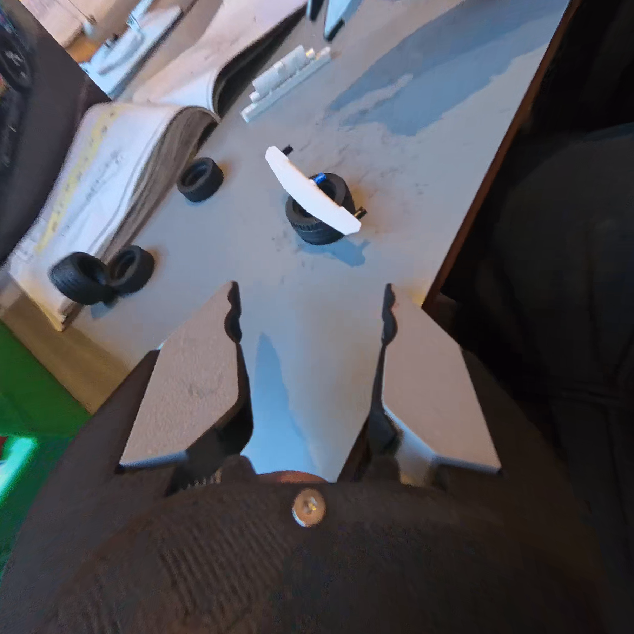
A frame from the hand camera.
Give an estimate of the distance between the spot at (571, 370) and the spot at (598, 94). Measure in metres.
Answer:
0.802 m
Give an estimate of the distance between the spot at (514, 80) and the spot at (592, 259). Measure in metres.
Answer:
0.140 m
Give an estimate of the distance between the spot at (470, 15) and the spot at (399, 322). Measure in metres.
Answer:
0.284 m
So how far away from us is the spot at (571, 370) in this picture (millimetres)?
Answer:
209 mm
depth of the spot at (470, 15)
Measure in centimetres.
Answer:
22.0 cm
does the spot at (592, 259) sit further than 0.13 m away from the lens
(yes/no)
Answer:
yes
